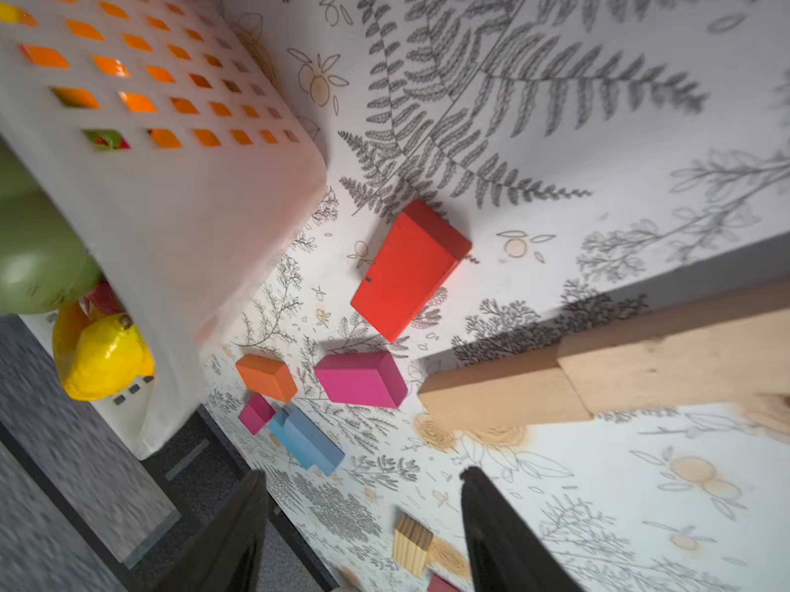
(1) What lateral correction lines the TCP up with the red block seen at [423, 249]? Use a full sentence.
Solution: The lateral offset of the red block seen at [423, 249] from the gripper fingertips is 2.4 centimetres to the right.
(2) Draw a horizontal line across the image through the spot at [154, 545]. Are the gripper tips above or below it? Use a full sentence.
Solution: The gripper tips appear above the spot at [154, 545] in the image.
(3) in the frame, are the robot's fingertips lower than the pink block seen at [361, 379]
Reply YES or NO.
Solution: YES.
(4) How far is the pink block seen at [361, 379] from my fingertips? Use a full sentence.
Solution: The gap from the gripper tips to the pink block seen at [361, 379] is around 10.7 centimetres.
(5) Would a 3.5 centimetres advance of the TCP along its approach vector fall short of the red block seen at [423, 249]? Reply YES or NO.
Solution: YES.
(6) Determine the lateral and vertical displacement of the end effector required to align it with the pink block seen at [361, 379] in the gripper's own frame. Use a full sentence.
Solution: The alignment correction needed for the pink block seen at [361, 379] in gripper coordinates is 0.1 centimetres to the left and 4.3 centimetres down.
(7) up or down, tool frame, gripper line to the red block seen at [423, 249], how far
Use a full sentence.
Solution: To line the gripper up with the red block seen at [423, 249] in its own frame, it must move 4.4 centimetres up.
